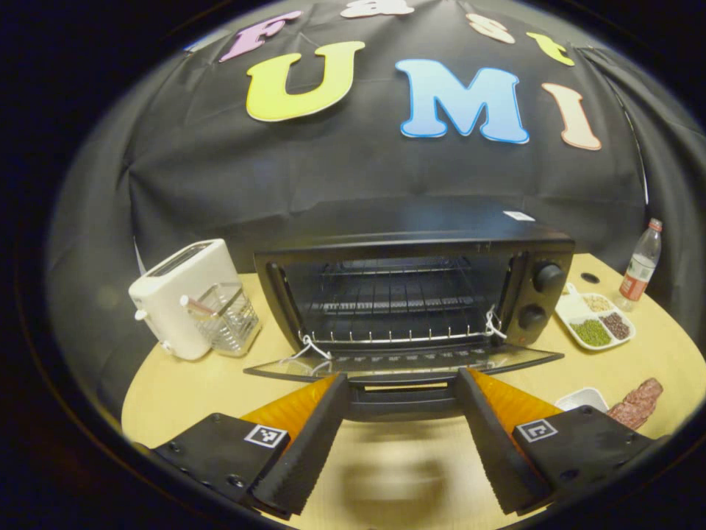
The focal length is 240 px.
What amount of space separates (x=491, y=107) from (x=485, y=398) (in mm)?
668

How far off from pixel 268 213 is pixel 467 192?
497mm

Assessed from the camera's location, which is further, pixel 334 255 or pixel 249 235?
pixel 249 235

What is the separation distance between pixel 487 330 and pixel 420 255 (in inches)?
6.67

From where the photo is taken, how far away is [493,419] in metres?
0.07

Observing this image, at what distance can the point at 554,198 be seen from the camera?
44.7 cm

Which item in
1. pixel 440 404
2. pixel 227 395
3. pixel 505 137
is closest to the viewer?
pixel 440 404

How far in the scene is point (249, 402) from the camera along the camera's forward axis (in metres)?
0.26

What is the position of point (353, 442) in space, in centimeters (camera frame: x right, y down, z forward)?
(-1.2, 22.1, 19.1)

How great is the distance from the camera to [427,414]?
11.8 centimetres

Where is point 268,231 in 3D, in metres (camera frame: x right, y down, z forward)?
(-0.223, -0.098, 0.584)

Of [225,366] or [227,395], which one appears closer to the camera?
[227,395]

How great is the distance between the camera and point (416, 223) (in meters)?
0.25

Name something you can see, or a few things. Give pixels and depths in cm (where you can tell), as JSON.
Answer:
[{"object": "small white dish", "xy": [581, 399]}, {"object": "food", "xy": [636, 405]}, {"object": "clear wire-lined container", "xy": [222, 320]}, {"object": "table", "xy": [189, 383]}, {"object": "bottle", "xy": [639, 266]}, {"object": "electric oven", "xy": [413, 250], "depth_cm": 20.0}]

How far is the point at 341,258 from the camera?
0.701 ft

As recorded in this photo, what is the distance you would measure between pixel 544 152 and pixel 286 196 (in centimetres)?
69.6

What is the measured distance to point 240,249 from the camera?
614 millimetres

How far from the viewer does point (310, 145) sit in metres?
0.49
